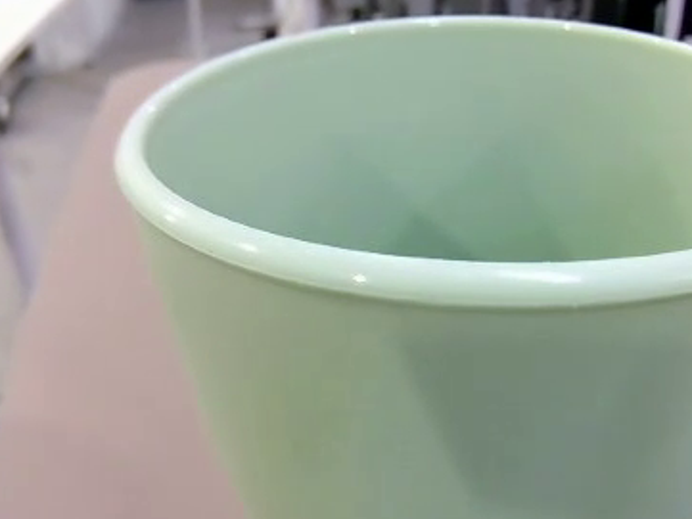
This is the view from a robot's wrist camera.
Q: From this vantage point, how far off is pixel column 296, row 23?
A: About 190.7 centimeters.
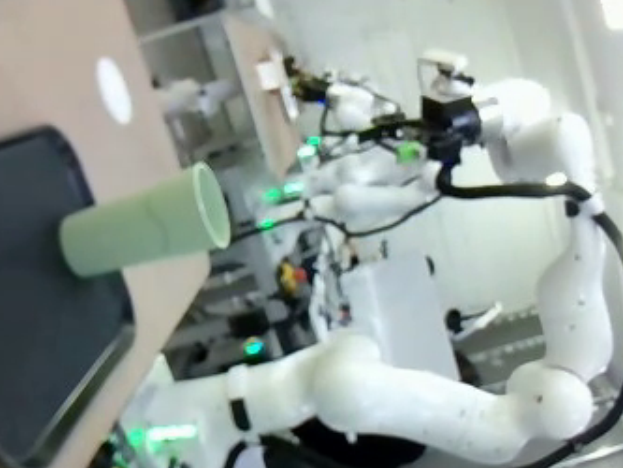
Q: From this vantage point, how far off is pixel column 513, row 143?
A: About 107.6 centimeters.
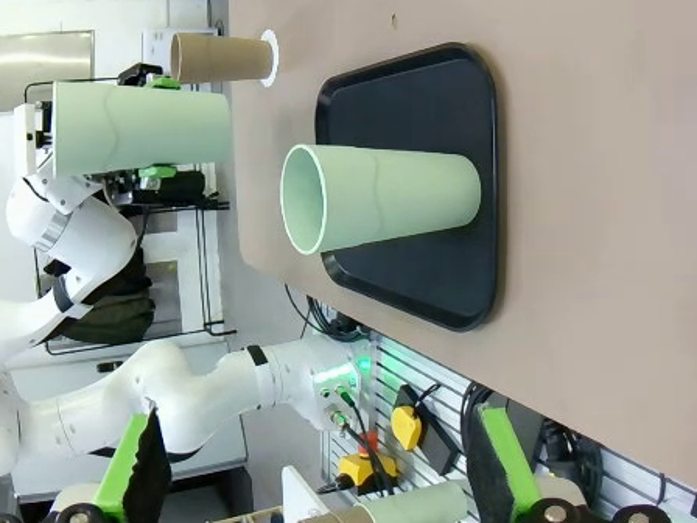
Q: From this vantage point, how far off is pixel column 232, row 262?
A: About 394.7 centimeters.
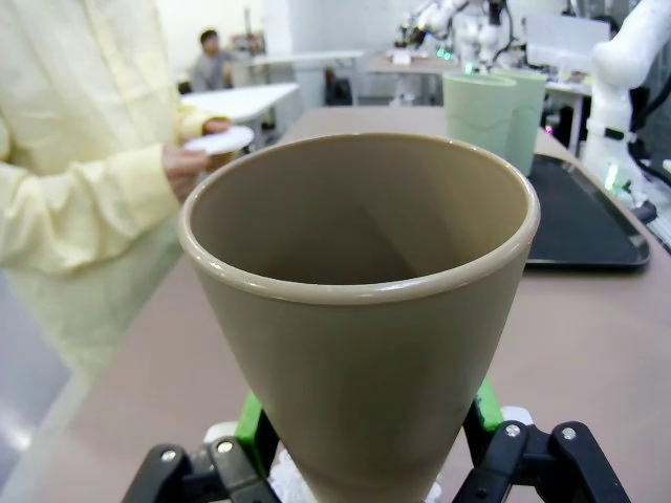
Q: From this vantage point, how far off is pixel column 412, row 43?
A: About 211.4 centimeters.
